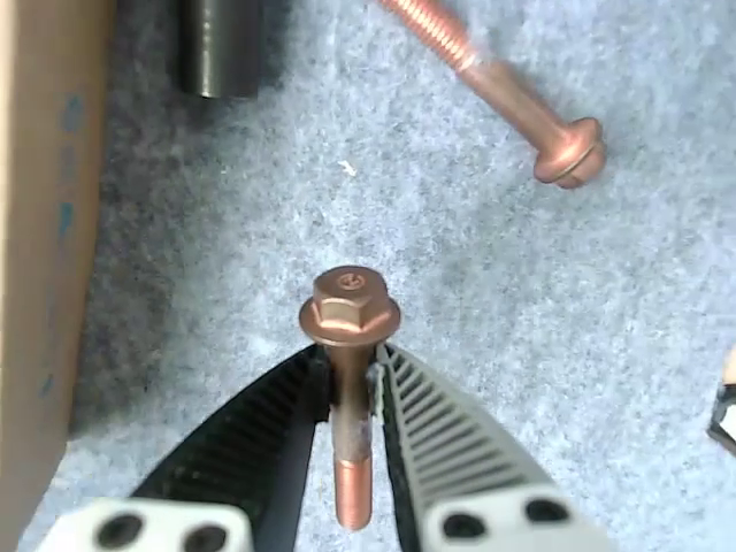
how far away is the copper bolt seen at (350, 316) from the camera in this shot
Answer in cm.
10.6 centimetres
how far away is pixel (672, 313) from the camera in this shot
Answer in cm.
18.2 centimetres
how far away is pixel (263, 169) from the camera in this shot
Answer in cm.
14.1 centimetres
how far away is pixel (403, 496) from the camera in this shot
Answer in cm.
8.8 centimetres
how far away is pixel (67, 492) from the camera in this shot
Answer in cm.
18.4 centimetres
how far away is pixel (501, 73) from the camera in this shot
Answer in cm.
13.0 centimetres
